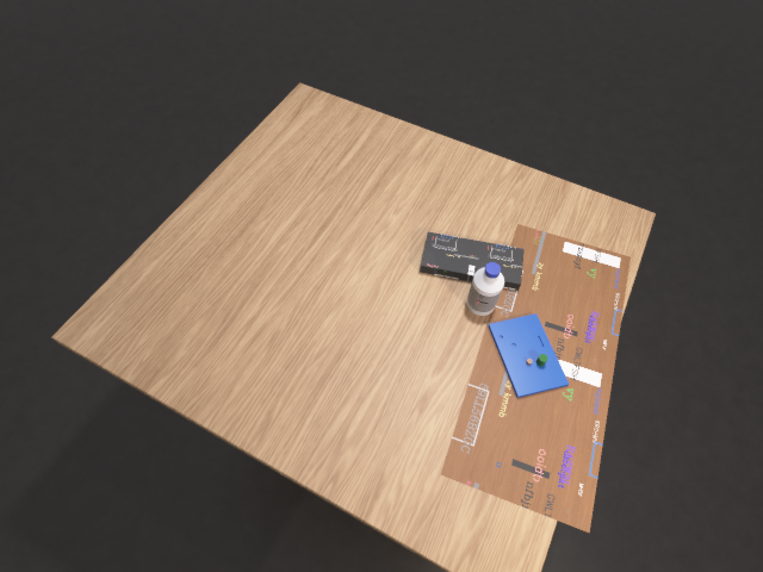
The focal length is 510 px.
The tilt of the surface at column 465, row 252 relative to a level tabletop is 0°.
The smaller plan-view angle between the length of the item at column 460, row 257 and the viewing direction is 79°.
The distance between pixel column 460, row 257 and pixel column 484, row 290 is 14.9 cm.
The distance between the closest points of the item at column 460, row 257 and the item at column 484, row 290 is 1.8 cm.
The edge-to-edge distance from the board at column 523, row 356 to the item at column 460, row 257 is 6.8 cm.
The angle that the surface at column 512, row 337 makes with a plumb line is 89°.
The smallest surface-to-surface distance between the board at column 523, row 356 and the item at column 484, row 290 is 2.6 cm.
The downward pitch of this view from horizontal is 58°.
